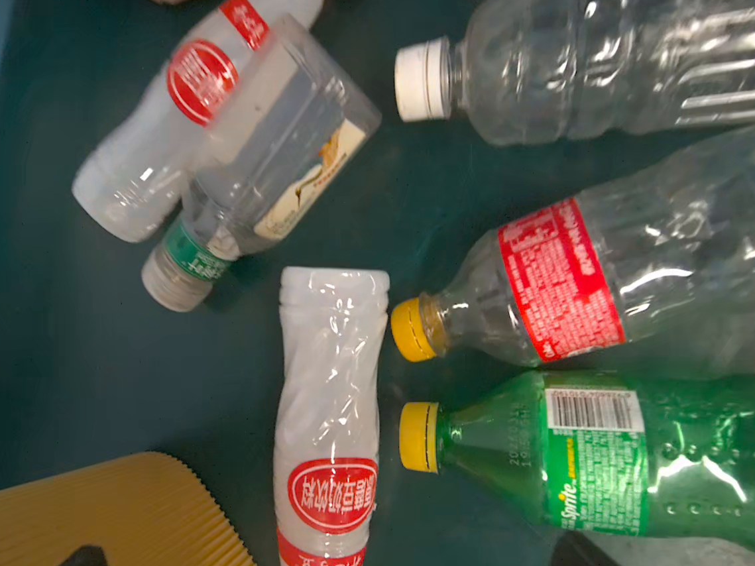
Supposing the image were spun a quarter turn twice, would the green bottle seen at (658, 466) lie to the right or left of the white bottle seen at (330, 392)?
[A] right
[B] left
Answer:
B
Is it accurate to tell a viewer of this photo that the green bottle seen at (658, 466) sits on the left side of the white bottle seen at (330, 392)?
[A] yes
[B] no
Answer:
B
